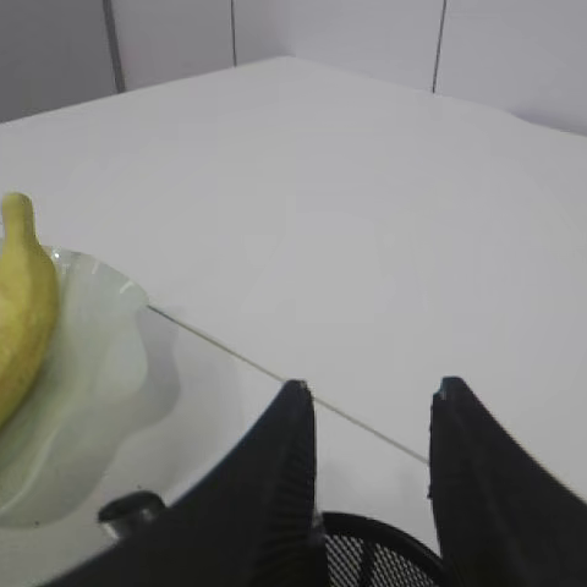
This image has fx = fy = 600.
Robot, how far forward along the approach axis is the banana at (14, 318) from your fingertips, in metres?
0.202m.
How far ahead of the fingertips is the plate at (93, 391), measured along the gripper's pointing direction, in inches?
6.7in.
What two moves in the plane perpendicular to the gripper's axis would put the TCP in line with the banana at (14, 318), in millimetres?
Left: 195mm; down: 91mm.
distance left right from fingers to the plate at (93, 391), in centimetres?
Left: 14.5cm.
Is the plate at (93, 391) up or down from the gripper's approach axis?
Down.
